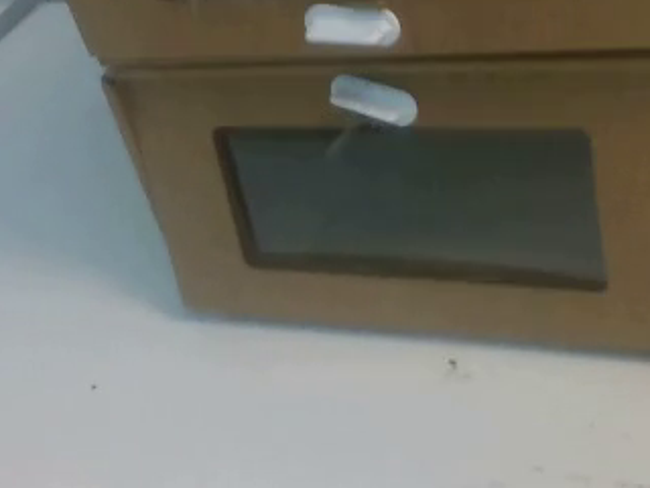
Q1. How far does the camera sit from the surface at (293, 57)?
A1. 51.0 centimeters

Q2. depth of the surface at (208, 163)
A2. 57.2 centimeters

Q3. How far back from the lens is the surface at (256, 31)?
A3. 50.4 centimeters

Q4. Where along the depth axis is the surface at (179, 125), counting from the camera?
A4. 56.4 centimeters

